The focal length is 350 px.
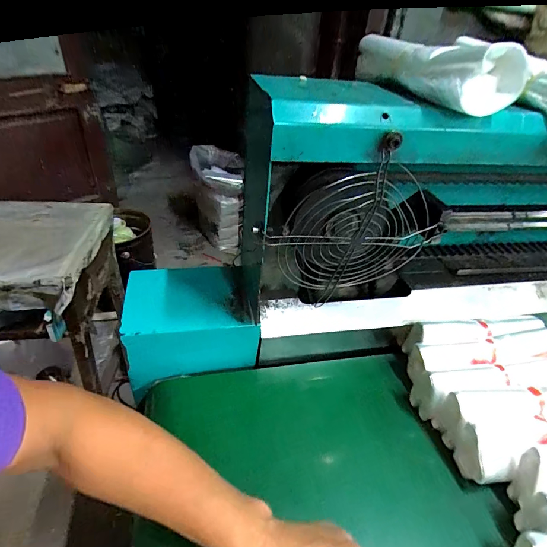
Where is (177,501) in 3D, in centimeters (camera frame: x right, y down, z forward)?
(-7.6, 18.0, 27.4)

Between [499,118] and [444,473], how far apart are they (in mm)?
385

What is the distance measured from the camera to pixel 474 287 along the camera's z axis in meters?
0.531

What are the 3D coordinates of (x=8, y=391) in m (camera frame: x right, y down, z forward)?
(-0.190, 0.085, 0.247)

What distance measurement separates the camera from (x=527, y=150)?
33.7cm

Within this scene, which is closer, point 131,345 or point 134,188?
point 131,345

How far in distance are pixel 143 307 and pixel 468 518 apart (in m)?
0.432

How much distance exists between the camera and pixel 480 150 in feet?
1.087

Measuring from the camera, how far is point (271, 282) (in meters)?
0.540

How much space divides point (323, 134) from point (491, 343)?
0.375m

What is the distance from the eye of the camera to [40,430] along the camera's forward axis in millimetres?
264

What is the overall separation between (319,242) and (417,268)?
0.244 meters

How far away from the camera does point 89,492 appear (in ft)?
0.920

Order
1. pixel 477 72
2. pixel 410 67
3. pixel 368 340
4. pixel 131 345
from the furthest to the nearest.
pixel 368 340
pixel 131 345
pixel 410 67
pixel 477 72

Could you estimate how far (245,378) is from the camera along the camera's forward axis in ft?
1.559

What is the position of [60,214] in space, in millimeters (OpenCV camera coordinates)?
(-596, -165, 970)

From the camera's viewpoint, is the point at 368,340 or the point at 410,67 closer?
the point at 410,67

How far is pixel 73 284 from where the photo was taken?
0.769 meters

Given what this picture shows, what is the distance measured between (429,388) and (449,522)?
13.5 centimetres

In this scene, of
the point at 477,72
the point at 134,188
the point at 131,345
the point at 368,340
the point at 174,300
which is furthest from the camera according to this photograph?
the point at 134,188

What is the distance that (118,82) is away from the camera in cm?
238.5

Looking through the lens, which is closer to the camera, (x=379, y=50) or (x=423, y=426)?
(x=379, y=50)

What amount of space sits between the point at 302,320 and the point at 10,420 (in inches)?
12.64
